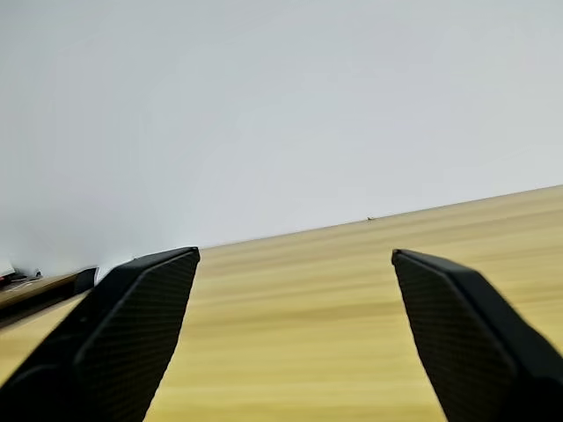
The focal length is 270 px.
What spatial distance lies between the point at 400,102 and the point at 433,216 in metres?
0.289

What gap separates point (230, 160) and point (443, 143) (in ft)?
1.809

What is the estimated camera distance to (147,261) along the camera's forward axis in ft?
0.241

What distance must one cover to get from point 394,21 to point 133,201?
0.852m

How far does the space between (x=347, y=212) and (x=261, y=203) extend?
0.806 feet

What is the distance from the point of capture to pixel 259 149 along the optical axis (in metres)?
0.734

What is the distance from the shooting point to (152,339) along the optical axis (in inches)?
2.81

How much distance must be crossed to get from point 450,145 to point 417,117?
10.7cm

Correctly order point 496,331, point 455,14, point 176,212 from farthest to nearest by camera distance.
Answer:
1. point 176,212
2. point 455,14
3. point 496,331

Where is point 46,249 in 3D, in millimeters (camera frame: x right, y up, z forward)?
(-852, -71, 943)

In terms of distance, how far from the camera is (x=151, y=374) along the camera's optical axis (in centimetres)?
7.1

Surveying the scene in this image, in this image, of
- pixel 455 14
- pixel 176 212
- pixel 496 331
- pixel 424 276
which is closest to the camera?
pixel 496 331

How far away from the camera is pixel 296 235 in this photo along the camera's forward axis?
2.517 ft

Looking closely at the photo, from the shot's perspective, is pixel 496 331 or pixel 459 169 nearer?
pixel 496 331

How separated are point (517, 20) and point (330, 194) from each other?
0.538 metres

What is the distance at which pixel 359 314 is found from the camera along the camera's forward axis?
0.306 metres

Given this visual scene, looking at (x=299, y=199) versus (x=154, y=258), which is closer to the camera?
(x=154, y=258)

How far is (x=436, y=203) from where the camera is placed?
694 mm

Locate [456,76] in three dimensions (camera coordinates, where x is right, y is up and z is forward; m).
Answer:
(0.388, 0.349, 0.605)

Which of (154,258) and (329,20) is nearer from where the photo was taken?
(154,258)

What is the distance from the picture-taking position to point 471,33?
1.882 ft

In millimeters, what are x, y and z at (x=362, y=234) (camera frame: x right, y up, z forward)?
(183, -12, 634)

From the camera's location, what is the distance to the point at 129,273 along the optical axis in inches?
2.69
